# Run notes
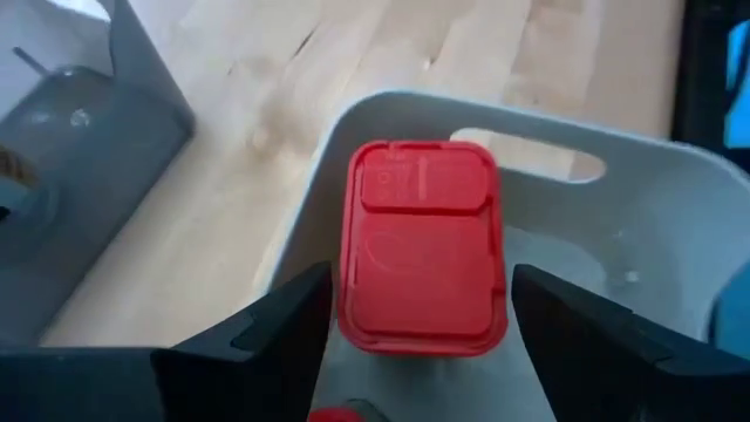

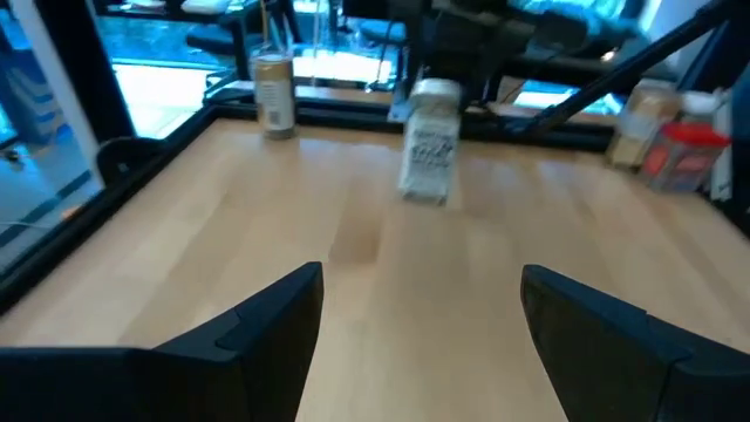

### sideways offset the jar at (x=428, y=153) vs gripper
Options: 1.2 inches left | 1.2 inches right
1.2 inches right

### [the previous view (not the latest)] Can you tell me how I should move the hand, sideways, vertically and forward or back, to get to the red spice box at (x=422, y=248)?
0.1 inches right / 0.4 inches up / 0.1 inches forward

